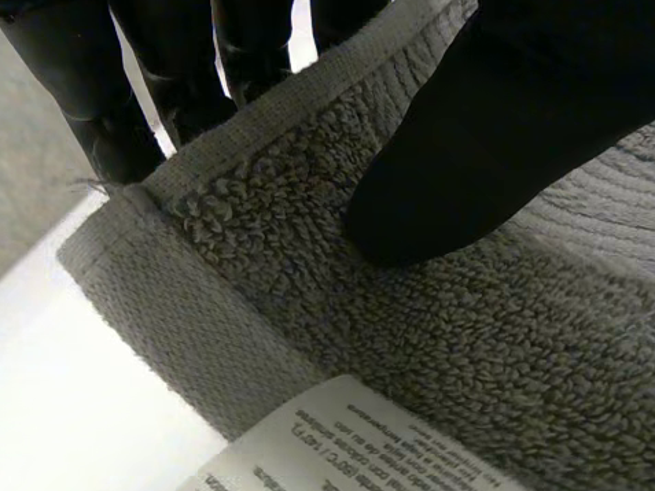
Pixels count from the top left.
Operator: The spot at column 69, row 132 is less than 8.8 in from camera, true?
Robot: No.
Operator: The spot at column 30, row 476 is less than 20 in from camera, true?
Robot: Yes.
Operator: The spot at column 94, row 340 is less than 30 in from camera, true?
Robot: Yes.
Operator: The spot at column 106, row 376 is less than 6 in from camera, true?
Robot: No.
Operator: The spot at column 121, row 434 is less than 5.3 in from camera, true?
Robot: No.
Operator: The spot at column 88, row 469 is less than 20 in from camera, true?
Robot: Yes.
